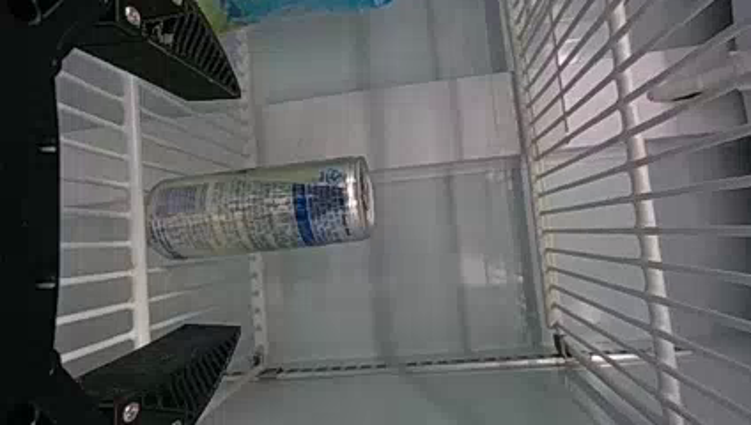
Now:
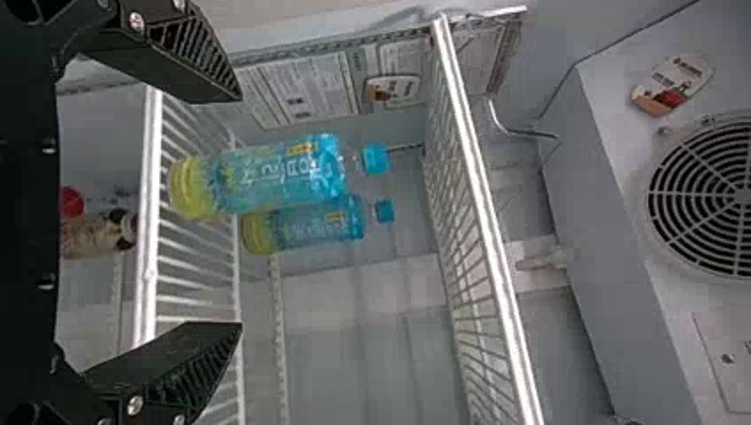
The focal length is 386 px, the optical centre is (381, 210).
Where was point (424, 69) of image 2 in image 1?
out of view
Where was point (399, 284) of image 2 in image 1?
[444, 117]
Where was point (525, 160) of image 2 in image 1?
out of view
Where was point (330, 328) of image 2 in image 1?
hidden
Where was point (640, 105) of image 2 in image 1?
out of view
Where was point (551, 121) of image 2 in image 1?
out of view
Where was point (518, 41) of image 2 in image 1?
out of view
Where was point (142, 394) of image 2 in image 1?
on the gripper
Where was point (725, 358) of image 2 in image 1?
out of view
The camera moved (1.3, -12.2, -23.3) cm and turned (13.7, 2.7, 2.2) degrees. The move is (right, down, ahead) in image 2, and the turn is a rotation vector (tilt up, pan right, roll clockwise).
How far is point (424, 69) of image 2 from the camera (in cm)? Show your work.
In image 1: out of view, so can't triangulate
Estimated depth ≈ 47.8 cm
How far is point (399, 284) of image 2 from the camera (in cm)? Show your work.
In image 1: (444, 117)
Lens distortion: small
With the camera's turn undone = (444, 117) rotated by (-13.7, -2.7, -2.2) degrees = (422, 209)
Disparity in y = 209 − 284 = -75 px
Pixels from centre = 209 − 210 = -1 px
Depth = (focal length × move down − pixels from centre × move ahead) / disparity = (386 × (-12.2) − (-1) × (-23.3)) / (-75) = (-4709.2 − 23.3) / (-75) = -4732.5 / (-75) = 63.1 cm
